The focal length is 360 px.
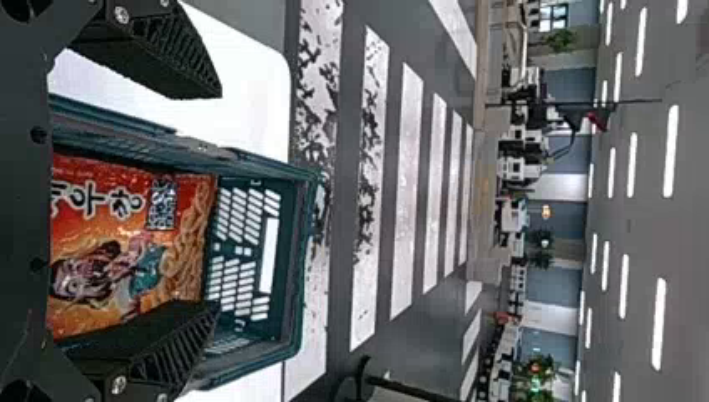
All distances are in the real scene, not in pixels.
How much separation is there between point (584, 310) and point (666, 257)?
8349mm

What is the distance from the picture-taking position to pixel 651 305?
5.40 metres

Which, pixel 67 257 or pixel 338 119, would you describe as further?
pixel 338 119

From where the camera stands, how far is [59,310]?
29.6 cm

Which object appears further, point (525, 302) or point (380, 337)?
point (525, 302)

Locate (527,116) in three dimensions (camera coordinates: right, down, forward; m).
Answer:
(4.227, -2.029, 8.830)

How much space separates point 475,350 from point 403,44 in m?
7.04

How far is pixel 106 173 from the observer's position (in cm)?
32.2

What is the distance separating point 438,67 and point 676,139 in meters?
3.54

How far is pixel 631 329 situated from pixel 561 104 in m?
4.19

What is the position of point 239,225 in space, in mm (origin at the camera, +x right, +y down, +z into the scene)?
(-142, 32, 449)

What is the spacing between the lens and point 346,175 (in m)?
2.34

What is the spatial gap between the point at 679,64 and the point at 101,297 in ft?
22.41

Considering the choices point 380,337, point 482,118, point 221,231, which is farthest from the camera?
point 482,118

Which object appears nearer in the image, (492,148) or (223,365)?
(223,365)

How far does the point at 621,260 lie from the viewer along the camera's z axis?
747.0 centimetres

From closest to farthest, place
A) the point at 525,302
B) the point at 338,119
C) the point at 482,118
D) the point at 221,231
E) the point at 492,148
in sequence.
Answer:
the point at 221,231
the point at 338,119
the point at 482,118
the point at 492,148
the point at 525,302

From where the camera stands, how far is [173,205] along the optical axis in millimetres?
381

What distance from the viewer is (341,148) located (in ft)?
7.49

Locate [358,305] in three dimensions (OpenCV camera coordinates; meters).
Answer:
(0.029, 0.768, 2.621)

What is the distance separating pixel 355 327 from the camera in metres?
2.59

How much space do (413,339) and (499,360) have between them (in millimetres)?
6382

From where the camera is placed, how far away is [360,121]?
8.112ft
